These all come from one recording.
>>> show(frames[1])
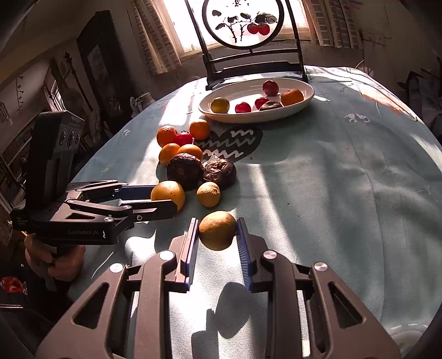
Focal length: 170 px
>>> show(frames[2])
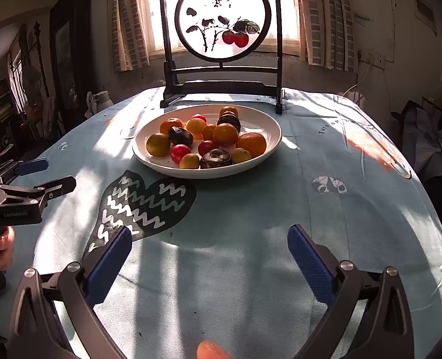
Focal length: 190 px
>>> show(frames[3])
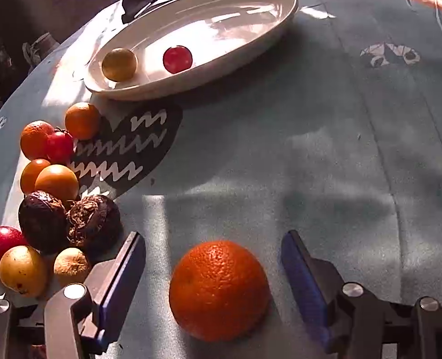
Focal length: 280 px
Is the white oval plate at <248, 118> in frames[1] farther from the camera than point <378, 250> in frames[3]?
Yes.
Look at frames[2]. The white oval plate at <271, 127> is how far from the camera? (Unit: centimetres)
32.9 centimetres.
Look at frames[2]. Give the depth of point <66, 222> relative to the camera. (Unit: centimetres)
19.8 centimetres.
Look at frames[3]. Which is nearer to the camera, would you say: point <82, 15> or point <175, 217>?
Point <175, 217>.
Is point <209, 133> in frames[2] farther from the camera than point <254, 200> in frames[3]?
Yes.
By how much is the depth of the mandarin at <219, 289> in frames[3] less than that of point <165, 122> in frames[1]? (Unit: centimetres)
33.3 centimetres.
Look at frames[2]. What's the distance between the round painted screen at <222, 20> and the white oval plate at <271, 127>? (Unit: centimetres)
36.1 centimetres.
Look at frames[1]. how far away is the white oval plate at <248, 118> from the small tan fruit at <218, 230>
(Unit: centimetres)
20.7 centimetres.
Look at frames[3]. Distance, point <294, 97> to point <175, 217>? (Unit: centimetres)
11.7 centimetres.
